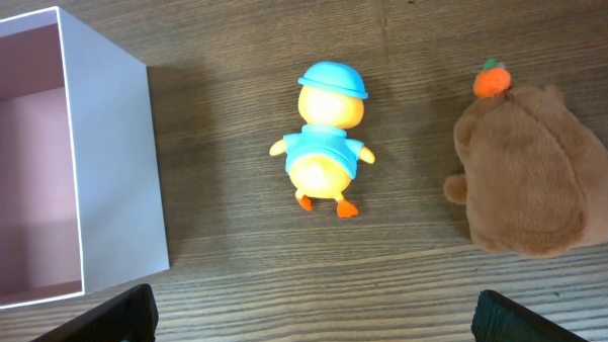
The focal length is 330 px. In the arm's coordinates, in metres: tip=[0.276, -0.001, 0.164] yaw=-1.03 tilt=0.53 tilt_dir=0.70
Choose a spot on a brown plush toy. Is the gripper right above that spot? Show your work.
Brown plush toy: at (540, 188)
Where the gripper would land: (341, 243)
Offset right in the picture ≈ 0.113 m
Offset up in the picture ≈ 0.040 m
Picture right, in the arm's axes = (cos(yaw), sin(yaw)) = (cos(-1.03), sin(-1.03)) = (0.515, -0.857)
Picture up, in the arm's axes = (-sin(yaw), cos(yaw)) = (0.857, 0.515)
Move = offset right · picture right + offset up · picture up = 0.113 · (0.515, -0.857) + 0.040 · (0.857, 0.515) = (0.092, -0.076) m
Target = tip + move = (0.276, -0.001) + (0.092, -0.076) = (0.368, -0.077) m
Length of the move = √(0.092² + (-0.076)²) = 0.119 m
Lined up (within 0.02 m)? 0.119 ≥ 0.02, so no
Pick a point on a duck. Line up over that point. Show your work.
Duck: at (325, 155)
Where the gripper would land: (341, 243)
Offset right in the picture ≈ -0.009 m
Offset up in the picture ≈ 0.065 m
Picture right, in the arm's axes = (cos(yaw), sin(yaw)) = (cos(-1.03), sin(-1.03)) = (0.515, -0.857)
Picture up, in the arm's axes = (-sin(yaw), cos(yaw)) = (0.857, 0.515)
Move = offset right · picture right + offset up · picture up = -0.009 · (0.515, -0.857) + 0.065 · (0.857, 0.515) = (0.051, 0.041) m
Target = tip + move = (0.276, -0.001) + (0.051, 0.041) = (0.327, 0.040) m
Length of the move = √(0.051² + 0.041²) = 0.065 m
Lined up before the move (within 0.02 m)? 0.065 ≥ 0.02, so no
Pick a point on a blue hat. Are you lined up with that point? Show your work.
Blue hat: at (331, 76)
Where the gripper would land: (341, 243)
Offset right in the picture ≈ -0.006 m
Offset up in the picture ≈ 0.122 m
Picture right, in the arm's axes = (cos(yaw), sin(yaw)) = (cos(-1.03), sin(-1.03)) = (0.515, -0.857)
Picture up, in the arm's axes = (-sin(yaw), cos(yaw)) = (0.857, 0.515)
Move = offset right · picture right + offset up · picture up = -0.006 · (0.515, -0.857) + 0.122 · (0.857, 0.515) = (0.101, 0.068) m
Target = tip + move = (0.276, -0.001) + (0.101, 0.068) = (0.377, 0.067) m
Length of the move = √(0.101² + 0.068²) = 0.122 m
Lined up (within 0.02 m)? 0.122 ≥ 0.02, so no
